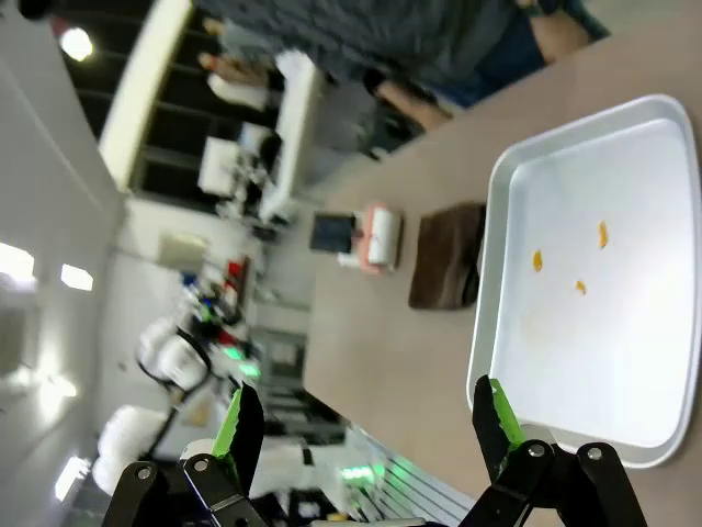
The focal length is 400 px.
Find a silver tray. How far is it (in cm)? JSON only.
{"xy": [592, 363], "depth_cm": 35.8}
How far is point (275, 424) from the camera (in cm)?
236.3
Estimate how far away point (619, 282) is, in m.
0.347
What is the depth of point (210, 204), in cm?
578.7
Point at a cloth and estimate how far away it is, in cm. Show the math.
Location: (444, 271)
Endpoints: (441, 309), (451, 206)
Span in the image = √((451 - 441)² + (309 - 206)²) = 103 px
Actual span ≈ 16.4 cm
Depth = focal length × actual span / span in the image = 400 × 16.4 / 103 = 63.7 cm
